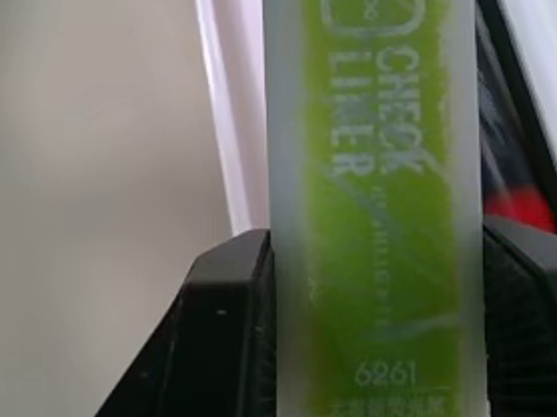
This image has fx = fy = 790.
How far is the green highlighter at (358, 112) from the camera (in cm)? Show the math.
Real size ≈ 2.4 cm
Opposite edges: (269, 116), (477, 108)
Size in pixels = sqrt((477 - 269)^2 + (116 - 108)^2) = 208 px
Depth = focal length * real size / size in pixels = 790 * 2.4 / 208 = 9.1 cm
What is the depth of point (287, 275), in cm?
9.0
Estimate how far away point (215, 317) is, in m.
0.073
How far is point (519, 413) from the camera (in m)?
0.077
